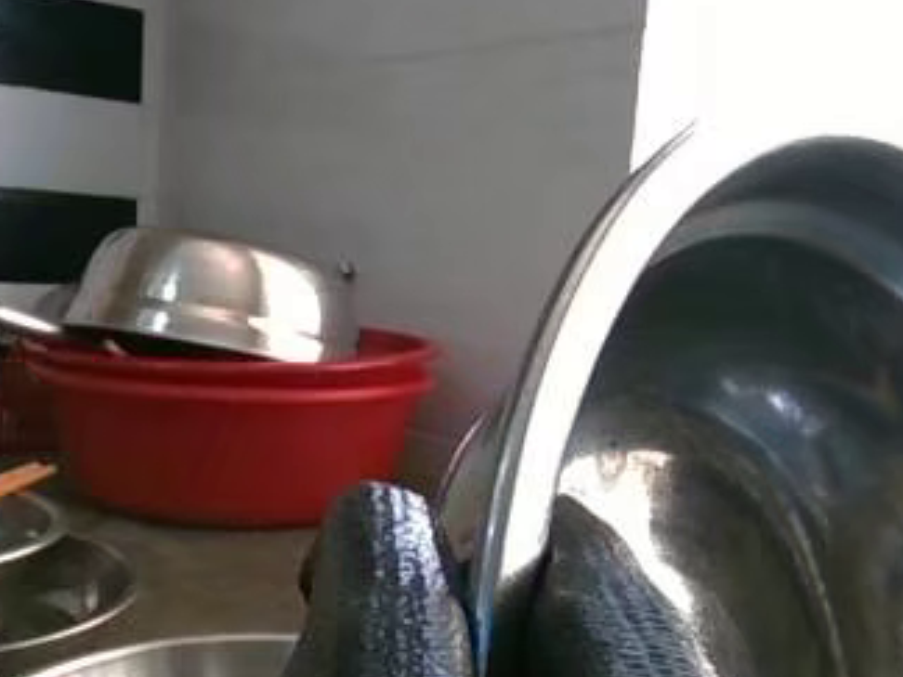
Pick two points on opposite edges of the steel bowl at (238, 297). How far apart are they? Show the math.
True size ≈ 17.4 cm
Opposite edges: (86, 273), (353, 315)
Size in pixels = sqrt((353 - 86)^2 + (315 - 273)^2) = 270 px
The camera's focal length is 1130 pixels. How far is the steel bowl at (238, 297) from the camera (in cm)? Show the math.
Depth = focal length * true size / size in pixels = 1130 * 17.4 / 270 = 72.8 cm
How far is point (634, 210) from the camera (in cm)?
9.9
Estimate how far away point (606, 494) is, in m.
0.162
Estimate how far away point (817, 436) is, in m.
0.179
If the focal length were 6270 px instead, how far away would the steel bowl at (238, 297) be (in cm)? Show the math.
Depth = focal length * true size / size in pixels = 6270 * 17.4 / 270 = 404.1 cm
